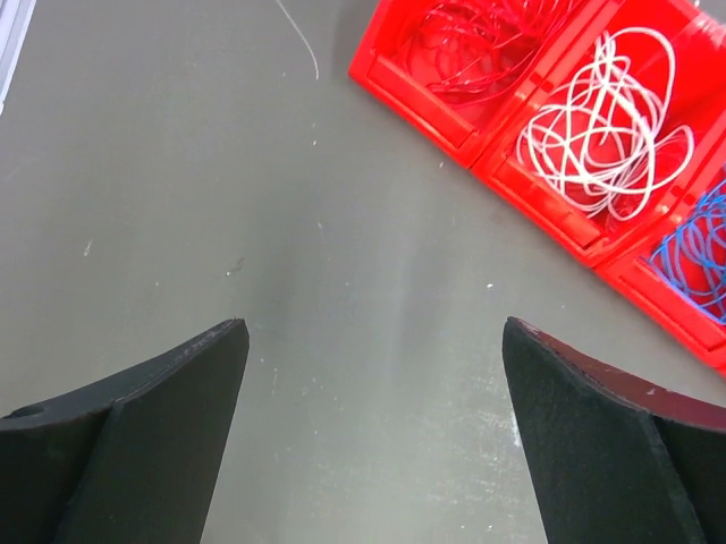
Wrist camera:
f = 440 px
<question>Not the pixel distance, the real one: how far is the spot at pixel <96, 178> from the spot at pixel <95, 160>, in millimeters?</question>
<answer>15 mm</answer>
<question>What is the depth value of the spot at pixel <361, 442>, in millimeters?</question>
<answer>337 mm</answer>
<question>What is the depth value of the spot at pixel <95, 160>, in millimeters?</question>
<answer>346 mm</answer>
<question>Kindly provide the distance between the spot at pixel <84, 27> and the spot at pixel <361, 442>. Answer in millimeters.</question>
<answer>401 mm</answer>
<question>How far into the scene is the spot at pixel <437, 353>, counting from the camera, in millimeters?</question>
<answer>350 mm</answer>
